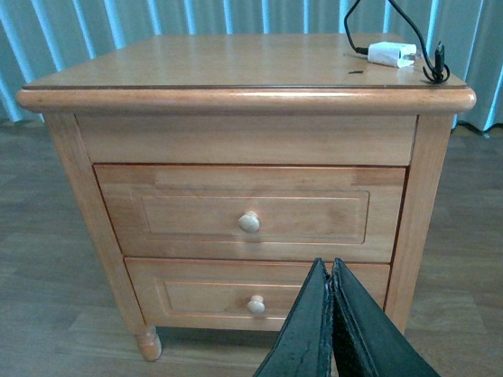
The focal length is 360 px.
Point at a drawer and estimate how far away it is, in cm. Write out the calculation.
Position in the image: (169, 211)
Edges: (109, 211), (397, 215)
Size in pixels = √((397 - 109)² + (215 - 211)²) = 288 px
Real size ≈ 36.6 cm
Distance from the camera = focal length × real size / size in pixels = 360 × 36.6 / 288 = 45.8 cm
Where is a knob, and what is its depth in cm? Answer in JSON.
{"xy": [249, 222], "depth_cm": 43.8}
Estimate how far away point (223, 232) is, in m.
0.47
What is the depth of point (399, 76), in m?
0.39
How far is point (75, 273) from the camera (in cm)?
83.6
